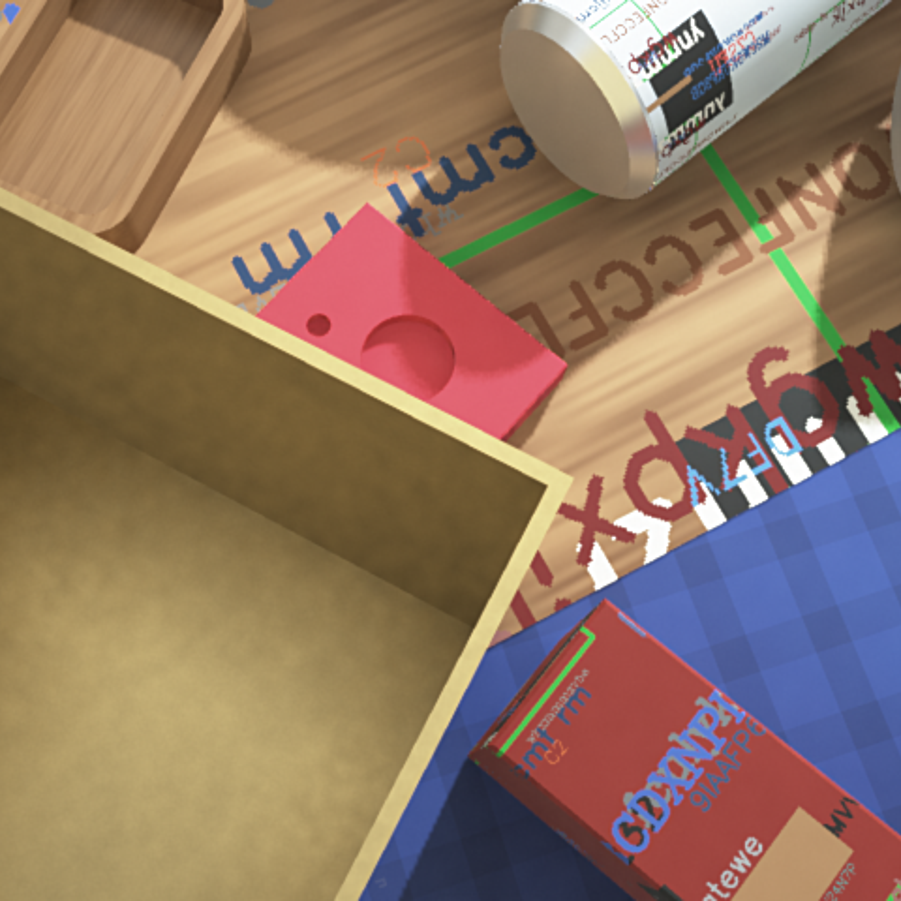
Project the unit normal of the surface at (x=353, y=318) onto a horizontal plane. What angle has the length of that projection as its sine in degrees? Approx. 0 deg.
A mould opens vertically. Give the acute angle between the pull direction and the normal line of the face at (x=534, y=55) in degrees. Approx. 90 deg.
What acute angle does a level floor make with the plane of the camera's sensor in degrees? Approx. 16 deg.
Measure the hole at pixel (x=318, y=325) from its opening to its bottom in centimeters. Approx. 0.3 cm.
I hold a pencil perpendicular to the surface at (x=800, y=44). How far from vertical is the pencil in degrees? Approx. 70 deg.
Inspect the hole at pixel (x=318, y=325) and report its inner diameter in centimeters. Approx. 0.6 cm.
